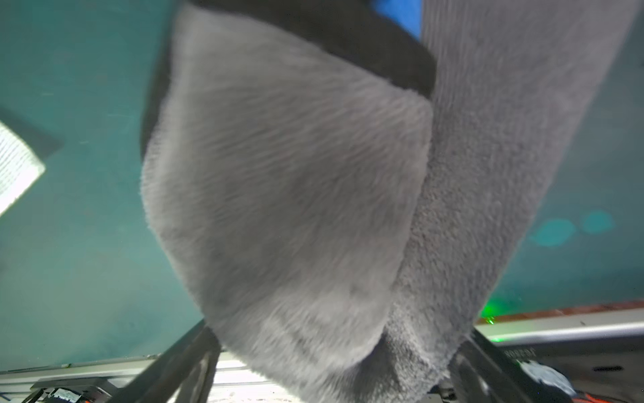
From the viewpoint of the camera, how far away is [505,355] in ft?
0.23

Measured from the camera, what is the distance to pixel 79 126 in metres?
0.14

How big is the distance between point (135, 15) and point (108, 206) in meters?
0.13

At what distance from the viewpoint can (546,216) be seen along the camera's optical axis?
4.59 inches

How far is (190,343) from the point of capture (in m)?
0.08

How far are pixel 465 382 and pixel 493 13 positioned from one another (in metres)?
0.12

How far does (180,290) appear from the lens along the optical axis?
7.96 inches

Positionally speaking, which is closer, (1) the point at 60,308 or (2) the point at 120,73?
(2) the point at 120,73

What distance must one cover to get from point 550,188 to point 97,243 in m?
0.32

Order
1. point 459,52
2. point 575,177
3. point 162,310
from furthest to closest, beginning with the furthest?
point 162,310 → point 575,177 → point 459,52

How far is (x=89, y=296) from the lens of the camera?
23.7 centimetres

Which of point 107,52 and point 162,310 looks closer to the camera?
point 107,52

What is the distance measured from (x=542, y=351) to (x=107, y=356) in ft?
1.56

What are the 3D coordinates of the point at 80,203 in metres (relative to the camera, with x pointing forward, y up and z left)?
(0.173, -0.003, 0.186)

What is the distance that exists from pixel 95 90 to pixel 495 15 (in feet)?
0.63

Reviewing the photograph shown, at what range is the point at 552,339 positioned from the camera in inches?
5.78

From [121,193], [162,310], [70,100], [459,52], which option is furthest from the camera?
[162,310]

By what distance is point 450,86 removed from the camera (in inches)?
2.83

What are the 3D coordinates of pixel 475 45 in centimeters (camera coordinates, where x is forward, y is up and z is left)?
(6.9, 4.4, -4.8)

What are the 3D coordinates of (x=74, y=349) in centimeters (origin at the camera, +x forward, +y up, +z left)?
(31.4, -19.5, 34.5)

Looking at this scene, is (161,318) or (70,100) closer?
(70,100)

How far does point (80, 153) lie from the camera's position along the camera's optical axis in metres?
0.15

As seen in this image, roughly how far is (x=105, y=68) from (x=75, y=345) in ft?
1.24
